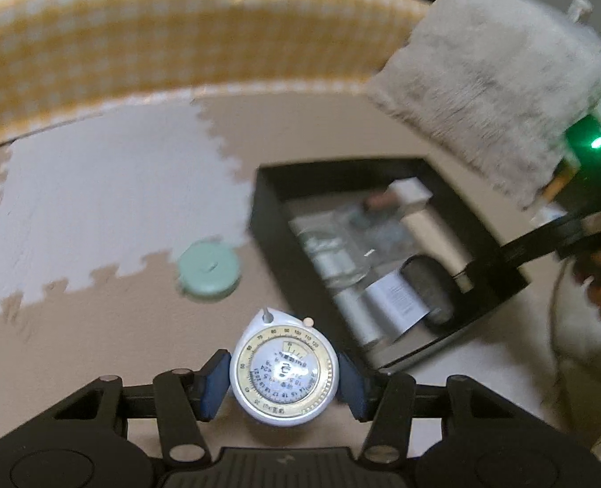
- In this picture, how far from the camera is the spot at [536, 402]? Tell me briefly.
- Looking through the camera, the spot at [536, 402] is about 0.244 meters away.
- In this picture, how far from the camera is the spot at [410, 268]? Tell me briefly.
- Looking through the camera, the spot at [410, 268] is about 0.283 meters away.
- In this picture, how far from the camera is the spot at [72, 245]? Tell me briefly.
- Looking through the camera, the spot at [72, 245] is about 0.247 meters away.
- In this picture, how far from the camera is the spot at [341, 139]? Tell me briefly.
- Looking through the camera, the spot at [341, 139] is about 0.454 meters away.
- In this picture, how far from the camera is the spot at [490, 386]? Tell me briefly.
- Looking through the camera, the spot at [490, 386] is about 0.247 meters away.
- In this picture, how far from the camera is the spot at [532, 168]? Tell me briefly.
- Looking through the camera, the spot at [532, 168] is about 0.446 meters away.
